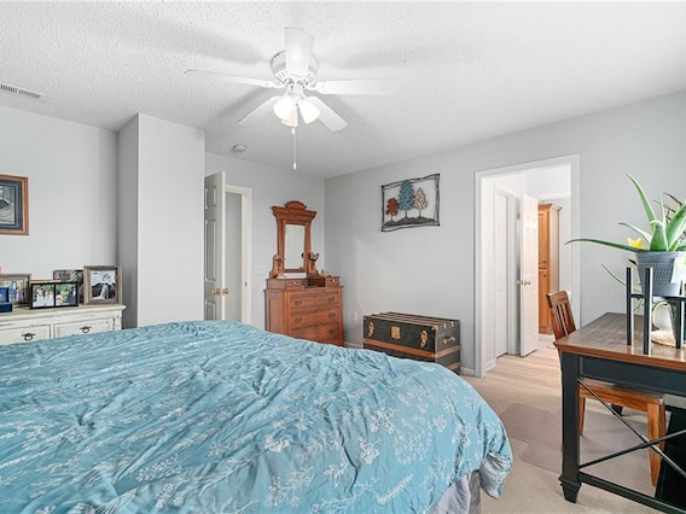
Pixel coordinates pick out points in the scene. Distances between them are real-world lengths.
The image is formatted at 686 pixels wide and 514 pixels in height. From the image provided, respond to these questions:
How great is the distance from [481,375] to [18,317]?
4.12 metres

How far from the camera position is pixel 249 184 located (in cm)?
455

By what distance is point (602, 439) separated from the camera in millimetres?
2549

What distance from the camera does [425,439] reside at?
120cm

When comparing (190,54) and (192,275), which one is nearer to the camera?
(190,54)

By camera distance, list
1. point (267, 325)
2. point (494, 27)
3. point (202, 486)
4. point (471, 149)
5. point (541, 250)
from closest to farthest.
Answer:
point (202, 486) < point (494, 27) < point (471, 149) < point (267, 325) < point (541, 250)

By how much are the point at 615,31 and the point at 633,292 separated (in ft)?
4.66

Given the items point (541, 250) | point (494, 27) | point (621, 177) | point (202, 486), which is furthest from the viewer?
point (541, 250)

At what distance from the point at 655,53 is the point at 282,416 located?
2.93m

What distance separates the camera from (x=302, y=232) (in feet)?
17.1

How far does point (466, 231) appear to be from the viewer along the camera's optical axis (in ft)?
13.0

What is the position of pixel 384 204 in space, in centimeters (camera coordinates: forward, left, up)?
(474, -54, 70)

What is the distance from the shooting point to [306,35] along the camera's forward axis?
1734 millimetres

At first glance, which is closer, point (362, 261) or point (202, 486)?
point (202, 486)

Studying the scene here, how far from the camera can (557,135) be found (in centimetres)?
330

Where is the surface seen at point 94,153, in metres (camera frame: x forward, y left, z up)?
(3.24, 2.30, 0.96)

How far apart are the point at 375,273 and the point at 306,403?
376 cm

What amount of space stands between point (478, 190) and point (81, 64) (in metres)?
3.54

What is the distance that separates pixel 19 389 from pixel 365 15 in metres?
2.19

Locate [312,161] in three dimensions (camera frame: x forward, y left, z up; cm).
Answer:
(450, 40, 121)

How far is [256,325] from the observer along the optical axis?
4.55 meters

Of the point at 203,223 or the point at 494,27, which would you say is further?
the point at 203,223

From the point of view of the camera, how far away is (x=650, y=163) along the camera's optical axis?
114 inches
